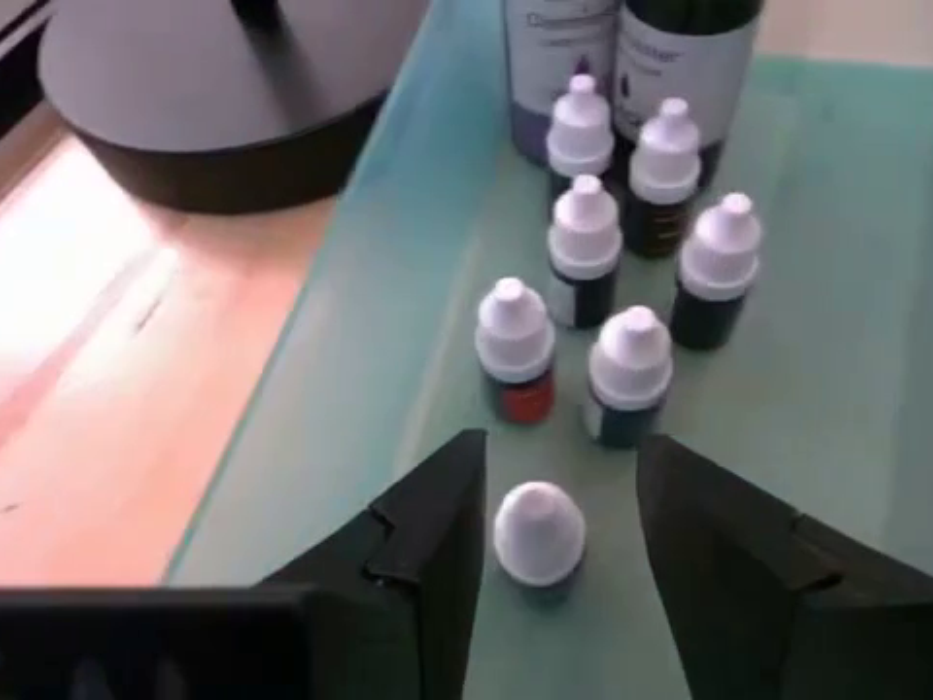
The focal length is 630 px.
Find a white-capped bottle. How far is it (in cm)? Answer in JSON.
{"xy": [630, 352], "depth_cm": 13.1}
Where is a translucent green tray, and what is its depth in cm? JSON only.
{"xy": [889, 399], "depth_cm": 16.3}
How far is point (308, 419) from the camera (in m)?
0.17
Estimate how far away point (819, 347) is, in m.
0.17
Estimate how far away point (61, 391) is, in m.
0.18
